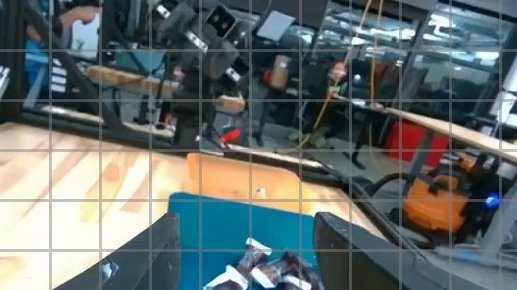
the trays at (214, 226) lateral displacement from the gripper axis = 2.1 cm to the left
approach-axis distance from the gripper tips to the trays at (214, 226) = 29.1 cm
